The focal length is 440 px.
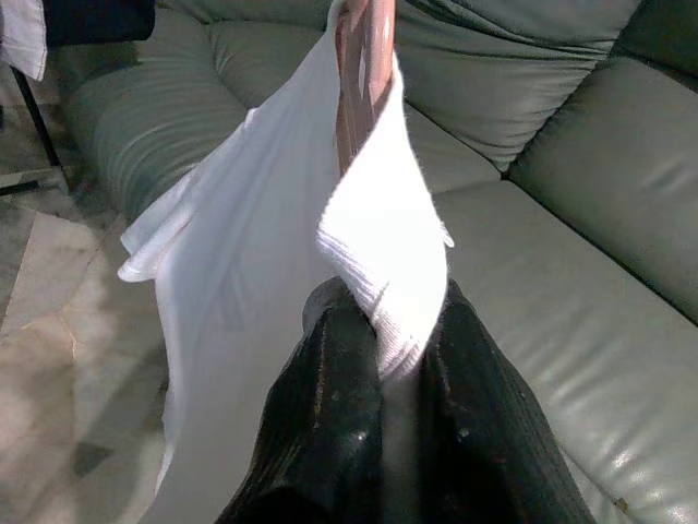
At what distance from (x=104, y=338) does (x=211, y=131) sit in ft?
1.521

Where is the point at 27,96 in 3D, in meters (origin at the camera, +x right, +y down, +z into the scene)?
(-0.685, -0.339, 0.930)

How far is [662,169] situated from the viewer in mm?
568

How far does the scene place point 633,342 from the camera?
49.1 centimetres

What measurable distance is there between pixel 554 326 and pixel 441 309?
1.542 ft

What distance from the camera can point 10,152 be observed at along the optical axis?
1013 millimetres

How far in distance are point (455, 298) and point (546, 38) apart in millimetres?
730

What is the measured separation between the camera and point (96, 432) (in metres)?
0.680

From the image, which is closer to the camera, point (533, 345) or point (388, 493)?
point (388, 493)

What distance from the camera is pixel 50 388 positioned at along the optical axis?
71.6 cm

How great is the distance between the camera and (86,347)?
76.9 centimetres

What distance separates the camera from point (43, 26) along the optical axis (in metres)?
0.403

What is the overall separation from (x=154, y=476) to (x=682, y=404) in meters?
0.687

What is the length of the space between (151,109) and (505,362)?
0.609 meters

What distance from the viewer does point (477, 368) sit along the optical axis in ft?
0.200

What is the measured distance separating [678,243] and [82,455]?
875 mm

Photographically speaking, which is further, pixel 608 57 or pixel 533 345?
pixel 608 57

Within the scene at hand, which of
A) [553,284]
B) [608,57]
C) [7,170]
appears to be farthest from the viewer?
[7,170]

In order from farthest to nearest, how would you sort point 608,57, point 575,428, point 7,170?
point 7,170
point 608,57
point 575,428

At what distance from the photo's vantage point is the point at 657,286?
1.865ft

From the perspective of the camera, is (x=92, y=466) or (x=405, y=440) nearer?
(x=405, y=440)

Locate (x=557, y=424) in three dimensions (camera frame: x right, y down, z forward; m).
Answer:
(0.195, 0.157, 0.413)

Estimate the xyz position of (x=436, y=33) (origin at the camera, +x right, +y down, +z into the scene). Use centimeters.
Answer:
(13.8, -35.9, 70.8)
